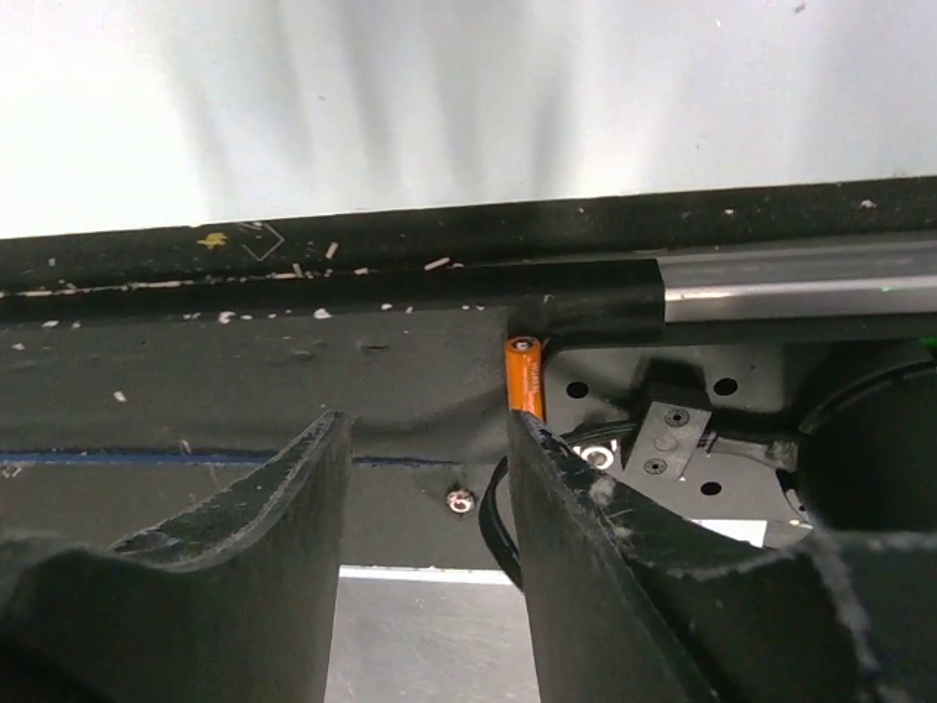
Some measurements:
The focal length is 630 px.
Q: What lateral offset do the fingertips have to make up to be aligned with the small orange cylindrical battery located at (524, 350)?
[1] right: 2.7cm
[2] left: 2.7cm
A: [1] right: 2.7cm
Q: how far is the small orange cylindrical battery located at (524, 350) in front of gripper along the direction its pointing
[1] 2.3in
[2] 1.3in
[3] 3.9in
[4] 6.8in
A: [2] 1.3in
